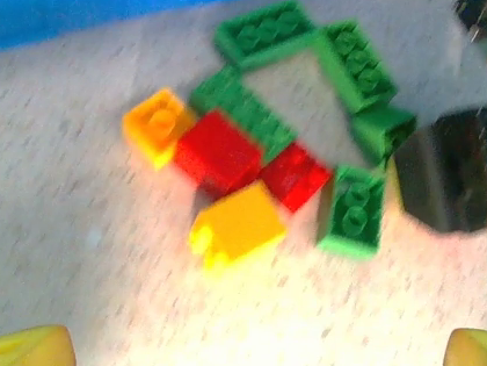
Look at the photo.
Would it be a mistake to describe the green lego at (358, 76) as being to the left of the green brick at (268, 35) in this photo? -> Yes.
If the gripper pushed the green lego at (358, 76) sideways away from itself, which way would the green lego at (358, 76) slide, left or right, from the camera's view? -> Right.
